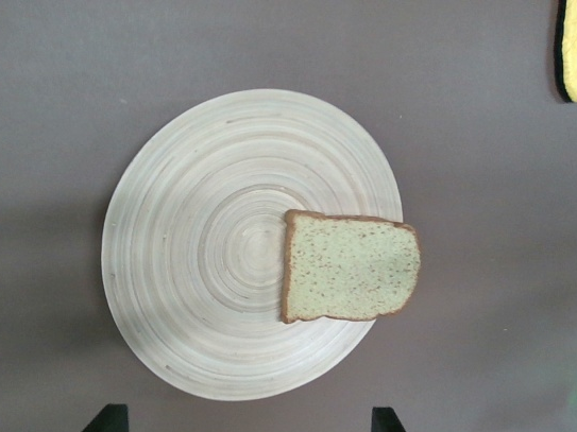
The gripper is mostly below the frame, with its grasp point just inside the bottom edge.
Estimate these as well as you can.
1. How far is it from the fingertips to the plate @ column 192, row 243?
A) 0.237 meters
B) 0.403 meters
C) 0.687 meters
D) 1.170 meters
A) 0.237 meters
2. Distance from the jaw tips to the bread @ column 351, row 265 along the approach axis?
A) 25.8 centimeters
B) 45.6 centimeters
A) 25.8 centimeters
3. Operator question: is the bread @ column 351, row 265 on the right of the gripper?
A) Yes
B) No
A) Yes
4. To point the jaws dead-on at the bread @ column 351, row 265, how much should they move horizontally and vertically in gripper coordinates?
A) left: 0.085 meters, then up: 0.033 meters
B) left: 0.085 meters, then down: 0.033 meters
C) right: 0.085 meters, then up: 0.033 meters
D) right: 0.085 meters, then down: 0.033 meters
C) right: 0.085 meters, then up: 0.033 meters
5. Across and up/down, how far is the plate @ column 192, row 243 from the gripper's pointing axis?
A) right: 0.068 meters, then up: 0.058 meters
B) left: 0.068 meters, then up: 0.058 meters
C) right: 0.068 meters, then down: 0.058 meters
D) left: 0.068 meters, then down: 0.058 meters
B) left: 0.068 meters, then up: 0.058 meters
